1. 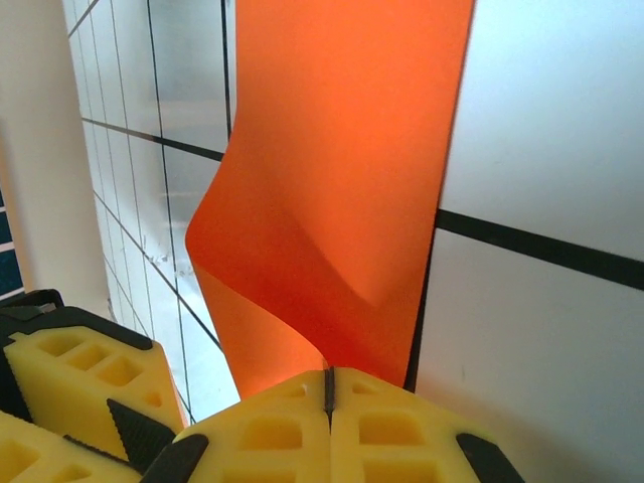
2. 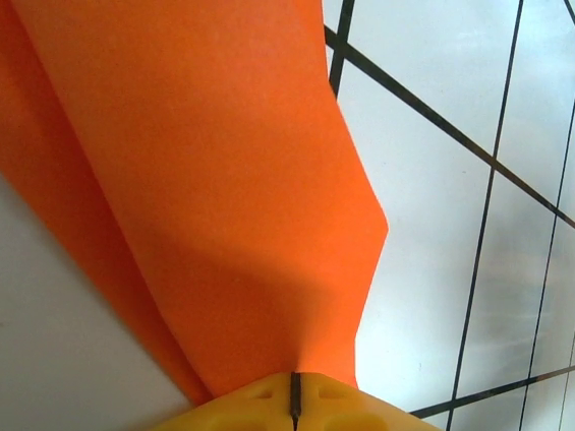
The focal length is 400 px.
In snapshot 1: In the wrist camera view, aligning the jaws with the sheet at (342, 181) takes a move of 0.3 centimetres right and 4.2 centimetres up.
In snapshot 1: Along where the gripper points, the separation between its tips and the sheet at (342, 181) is 2.8 centimetres.
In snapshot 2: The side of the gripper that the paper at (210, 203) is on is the left.
